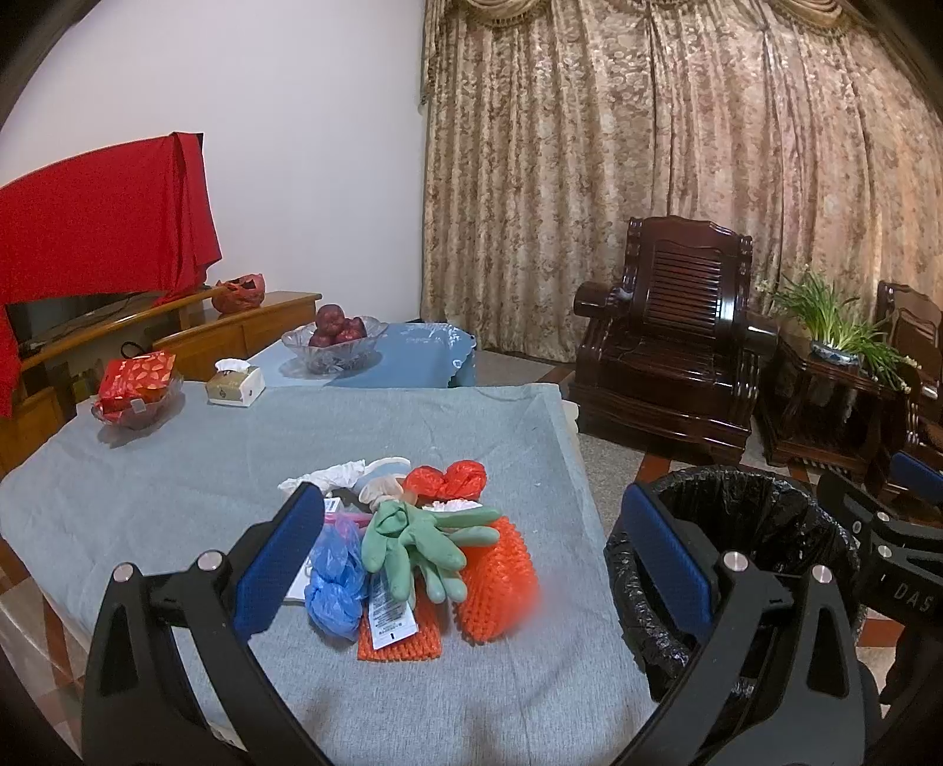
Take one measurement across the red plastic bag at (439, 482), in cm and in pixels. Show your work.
Physical span ≈ 9.2 cm
Endpoints: (402, 486), (486, 479)
Span in pixels = √((486 − 402)² + (486 − 479)²) = 84 px
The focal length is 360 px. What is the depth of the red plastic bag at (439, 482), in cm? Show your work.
Distance = focal length × physical span ÷ span in pixels = 360 × 9.2 ÷ 84 = 39.4 cm
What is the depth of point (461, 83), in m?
1.990
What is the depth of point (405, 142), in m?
2.203
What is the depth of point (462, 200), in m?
2.359
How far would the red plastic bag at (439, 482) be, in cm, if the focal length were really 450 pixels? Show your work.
Distance = focal length × physical span ÷ span in pixels = 450 × 9.2 ÷ 84 = 49.3 cm
